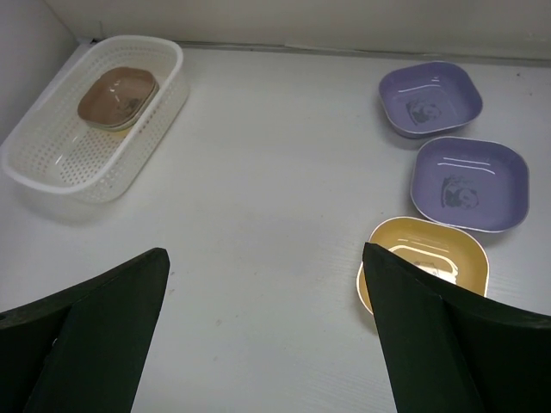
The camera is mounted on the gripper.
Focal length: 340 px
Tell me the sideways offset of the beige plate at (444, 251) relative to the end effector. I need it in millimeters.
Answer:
Right: 224 millimeters
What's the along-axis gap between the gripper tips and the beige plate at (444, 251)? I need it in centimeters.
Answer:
16 centimeters
